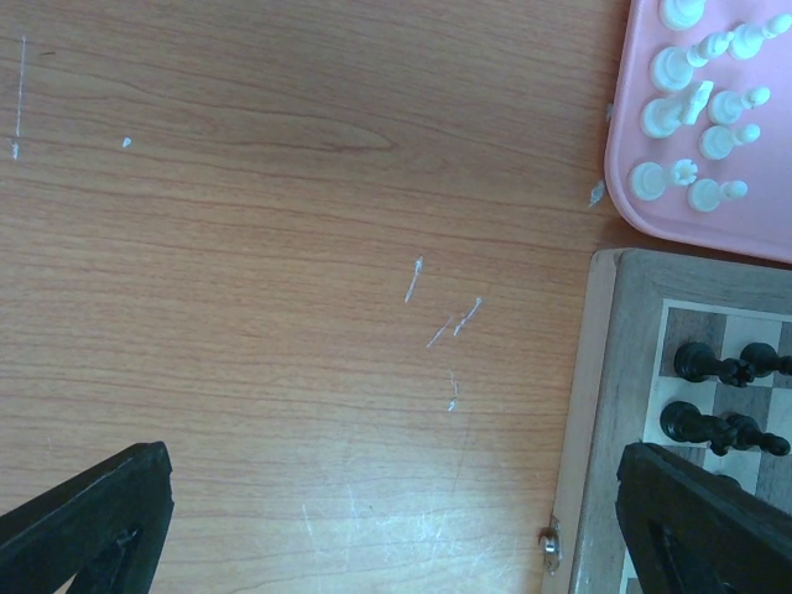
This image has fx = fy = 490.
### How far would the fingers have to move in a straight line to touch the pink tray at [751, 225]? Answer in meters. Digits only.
0.240

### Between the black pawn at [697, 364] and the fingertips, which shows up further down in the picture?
the fingertips

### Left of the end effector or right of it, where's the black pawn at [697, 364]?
right

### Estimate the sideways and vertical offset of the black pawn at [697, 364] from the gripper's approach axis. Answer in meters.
0.129 right, 0.040 down

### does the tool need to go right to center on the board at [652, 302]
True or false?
true

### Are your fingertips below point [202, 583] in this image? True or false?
false

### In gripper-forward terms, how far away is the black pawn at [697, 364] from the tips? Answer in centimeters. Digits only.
10.3

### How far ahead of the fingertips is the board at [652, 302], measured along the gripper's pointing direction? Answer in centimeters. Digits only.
11.7

